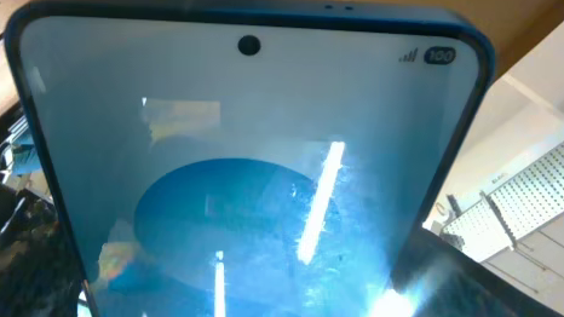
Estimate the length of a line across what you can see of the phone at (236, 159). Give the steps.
Actual size ≈ 8.1 cm
Edge pixels: (38, 150), (447, 169)
Size in pixels = √((447 - 38)² + (169 - 150)²) = 409 px
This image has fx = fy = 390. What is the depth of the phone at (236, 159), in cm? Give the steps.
Depth = focal length · actual size / size in pixels = 390 · 8.1 / 409 = 7.7 cm
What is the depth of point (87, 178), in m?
0.080
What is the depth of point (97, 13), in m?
0.064
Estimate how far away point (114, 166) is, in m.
0.078
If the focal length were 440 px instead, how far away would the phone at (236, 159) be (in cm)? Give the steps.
Depth = focal length · actual size / size in pixels = 440 · 8.1 / 409 = 8.7 cm
